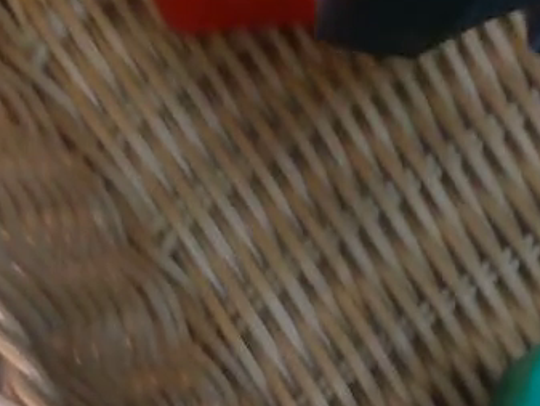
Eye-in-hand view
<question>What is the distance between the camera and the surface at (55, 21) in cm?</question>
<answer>23.2 cm</answer>
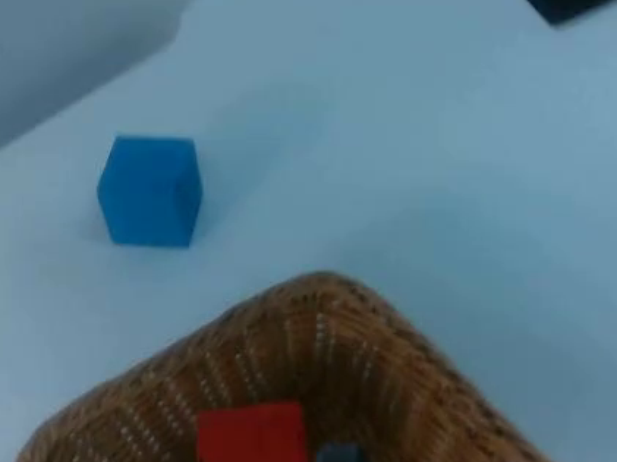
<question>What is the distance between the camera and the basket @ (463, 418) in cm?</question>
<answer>41.7 cm</answer>
